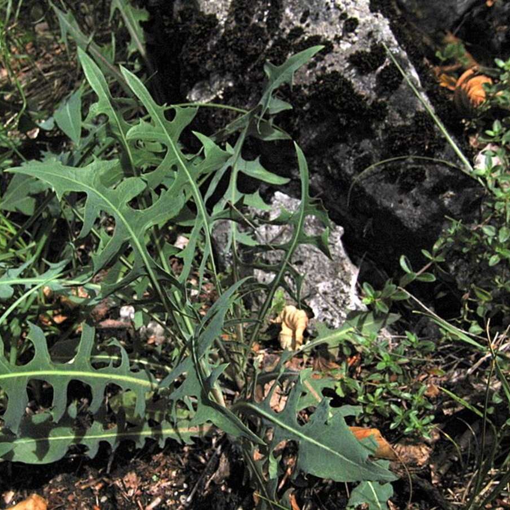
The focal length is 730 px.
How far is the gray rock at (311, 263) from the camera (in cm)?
49.9
